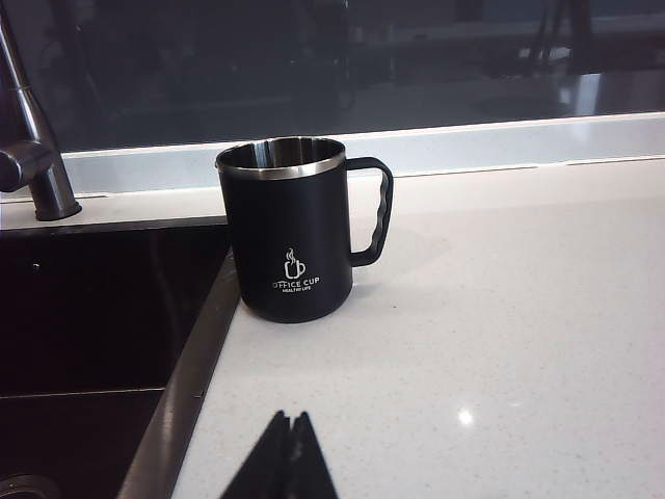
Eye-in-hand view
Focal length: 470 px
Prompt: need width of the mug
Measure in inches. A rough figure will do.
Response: The mug: about 5 inches.

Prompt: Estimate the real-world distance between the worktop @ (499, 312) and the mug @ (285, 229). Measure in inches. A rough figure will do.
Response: About 6 inches, straight-line.

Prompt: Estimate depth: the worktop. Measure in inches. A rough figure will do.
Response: 13 inches, roughly.

